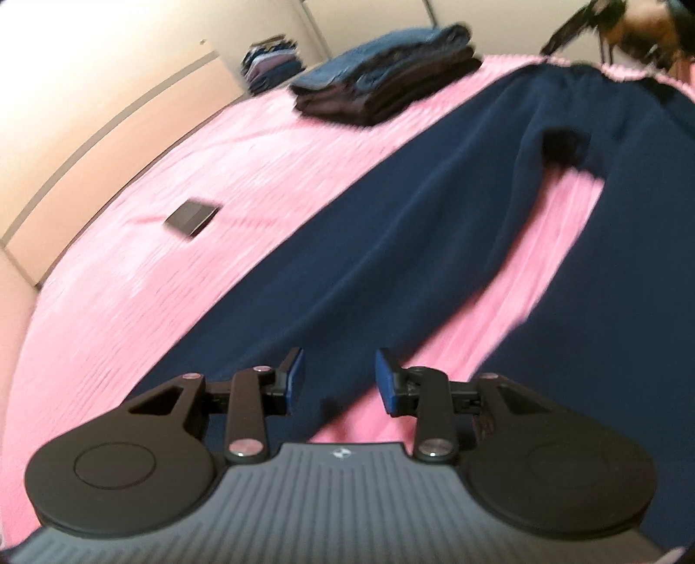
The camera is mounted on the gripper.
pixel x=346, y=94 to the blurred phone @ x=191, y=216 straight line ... 33.5 centimetres
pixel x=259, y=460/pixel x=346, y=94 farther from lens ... pixel x=346, y=94
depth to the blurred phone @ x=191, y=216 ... 50.4 centimetres
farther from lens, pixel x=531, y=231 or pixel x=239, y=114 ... pixel x=239, y=114
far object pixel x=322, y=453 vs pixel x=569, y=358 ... pixel x=569, y=358
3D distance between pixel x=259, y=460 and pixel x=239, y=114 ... 134.1 centimetres
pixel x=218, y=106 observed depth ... 149.1 centimetres
